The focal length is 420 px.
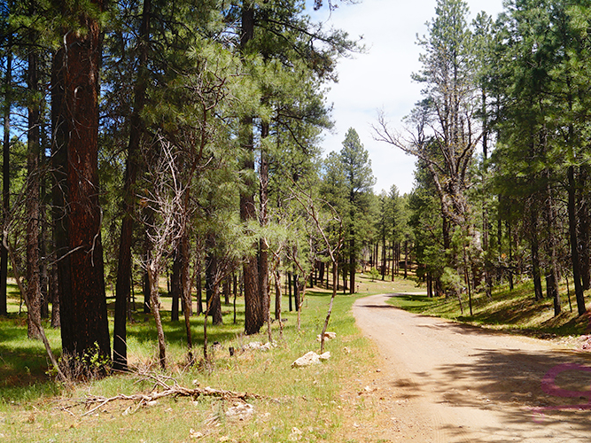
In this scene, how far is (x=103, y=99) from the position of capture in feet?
33.2

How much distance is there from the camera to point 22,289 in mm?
7545

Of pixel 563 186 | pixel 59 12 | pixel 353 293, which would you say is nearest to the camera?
pixel 59 12

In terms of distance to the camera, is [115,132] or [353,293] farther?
[353,293]

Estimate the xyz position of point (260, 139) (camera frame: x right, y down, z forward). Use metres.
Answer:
(-1.06, -2.48, 12.52)

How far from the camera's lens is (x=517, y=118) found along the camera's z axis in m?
15.8

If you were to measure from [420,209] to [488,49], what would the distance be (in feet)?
53.0

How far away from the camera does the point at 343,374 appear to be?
7.97 meters

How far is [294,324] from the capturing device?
60.0 feet

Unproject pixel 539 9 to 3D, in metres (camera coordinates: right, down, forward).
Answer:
(8.70, -7.60, 15.35)

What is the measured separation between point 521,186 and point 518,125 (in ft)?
7.53

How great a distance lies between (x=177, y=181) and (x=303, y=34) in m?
7.82

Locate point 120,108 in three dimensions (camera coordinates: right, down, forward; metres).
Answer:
(-4.32, -2.77, 9.99)

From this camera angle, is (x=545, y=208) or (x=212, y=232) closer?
(x=212, y=232)

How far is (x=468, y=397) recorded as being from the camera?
631 cm

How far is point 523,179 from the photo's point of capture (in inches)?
622

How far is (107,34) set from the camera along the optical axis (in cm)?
1111

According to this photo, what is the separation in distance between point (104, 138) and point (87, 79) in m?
2.06

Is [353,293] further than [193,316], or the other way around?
[353,293]

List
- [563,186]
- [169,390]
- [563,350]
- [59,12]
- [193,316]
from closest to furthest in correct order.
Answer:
[169,390] → [59,12] → [563,350] → [563,186] → [193,316]

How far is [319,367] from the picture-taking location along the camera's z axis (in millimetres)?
8520

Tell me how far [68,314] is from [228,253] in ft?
13.0

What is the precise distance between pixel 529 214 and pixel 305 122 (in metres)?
9.21
